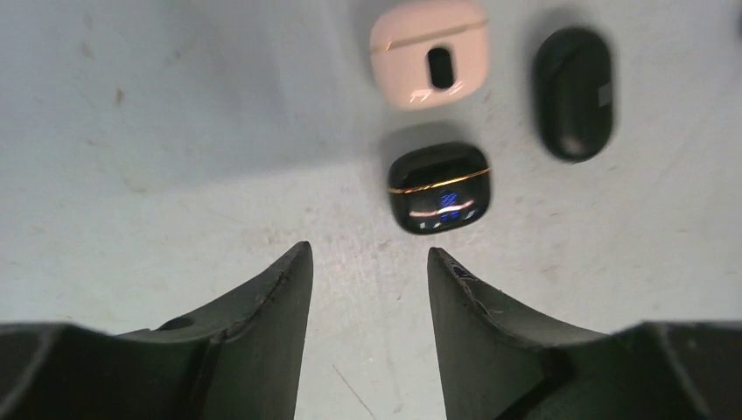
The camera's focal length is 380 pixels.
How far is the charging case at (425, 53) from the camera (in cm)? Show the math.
Physical span ≈ 5.2 cm
Opposite edges: (371, 57), (487, 50)
Span in pixels = √((487 - 371)² + (57 - 50)²) = 116 px
Depth = focal length · physical span / span in pixels = 380 · 5.2 / 116 = 17.0 cm
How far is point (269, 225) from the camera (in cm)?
19.9
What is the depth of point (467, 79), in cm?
16.9
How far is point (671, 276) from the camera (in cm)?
25.9
